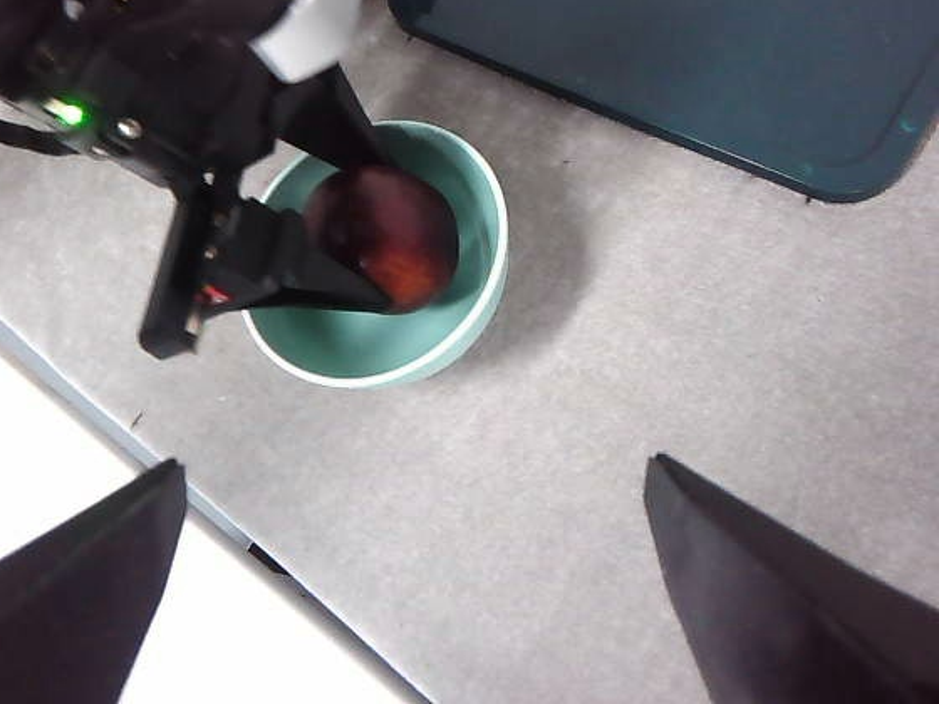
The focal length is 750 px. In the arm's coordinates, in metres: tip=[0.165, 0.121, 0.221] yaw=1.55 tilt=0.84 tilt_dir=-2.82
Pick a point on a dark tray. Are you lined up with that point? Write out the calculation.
Dark tray: pixel (705, 19)
Spot straight below the gripper: (595, 566)
Gap right in the picture ≈ 0.073 m
Gap up in the picture ≈ 0.238 m
Picture right, in the arm's axes = (cos(yaw), sin(yaw)) = (cos(1.55), sin(1.55)) = (0.021, 1.000)
Picture up, in the arm's axes = (-sin(yaw), cos(yaw)) = (-1.000, 0.021)
Move = gap right × picture right + gap up × picture up = 0.073 × (0.021, 1.000) + 0.238 × (-1.000, 0.021) = (-0.236, 0.078) m
Target = tip + move = (0.165, 0.121) + (-0.236, 0.078) = (-0.071, 0.199) m
Distance to move = √((-0.236)² + 0.078²) = 0.249 m
Lined up (within 0.02 m)? 0.249 ≥ 0.02, so no
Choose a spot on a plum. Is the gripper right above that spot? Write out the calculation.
Plum: pixel (388, 233)
Spot straight below the gripper: (595, 566)
Gap right in the picture ≈ -0.056 m
Gap up in the picture ≈ 0.117 m
Picture right, in the arm's axes = (cos(yaw), sin(yaw)) = (cos(1.55), sin(1.55)) = (0.021, 1.000)
Picture up, in the arm's axes = (-sin(yaw), cos(yaw)) = (-1.000, 0.021)
Move = gap right × picture right + gap up × picture up = -0.056 × (0.021, 1.000) + 0.117 × (-1.000, 0.021) = (-0.118, -0.054) m
Target = tip + move = (0.165, 0.121) + (-0.118, -0.054) = (0.047, 0.067) m
Distance to move = √((-0.118)² + (-0.054)²) = 0.130 m
Lined up (within 0.02 m)? 0.130 ≥ 0.02, so no
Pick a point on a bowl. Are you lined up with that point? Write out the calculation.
Bowl: pixel (354, 344)
Spot straight below the gripper: (595, 566)
Gap right in the picture ≈ -0.095 m
Gap up in the picture ≈ 0.094 m
Picture right, in the arm's axes = (cos(yaw), sin(yaw)) = (cos(1.55), sin(1.55)) = (0.021, 1.000)
Picture up, in the arm's axes = (-sin(yaw), cos(yaw)) = (-1.000, 0.021)
Move = gap right × picture right + gap up × picture up = -0.095 × (0.021, 1.000) + 0.094 × (-1.000, 0.021) = (-0.096, -0.093) m
Target = tip + move = (0.165, 0.121) + (-0.096, -0.093) = (0.069, 0.028) m
Distance to move = √((-0.096)² + (-0.093)²) = 0.134 m
Lined up (within 0.02 m)? 0.134 ≥ 0.02, so no
